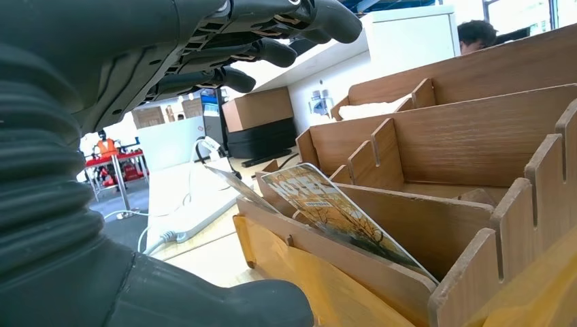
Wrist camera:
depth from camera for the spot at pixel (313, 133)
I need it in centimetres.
around 28.0 centimetres
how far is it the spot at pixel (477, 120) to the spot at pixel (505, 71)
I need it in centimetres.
around 4.9 centimetres
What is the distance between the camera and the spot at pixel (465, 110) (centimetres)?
around 16.1 centimetres
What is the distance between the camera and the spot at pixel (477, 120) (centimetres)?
around 15.8 centimetres
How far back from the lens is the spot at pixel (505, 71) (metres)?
around 0.178 metres
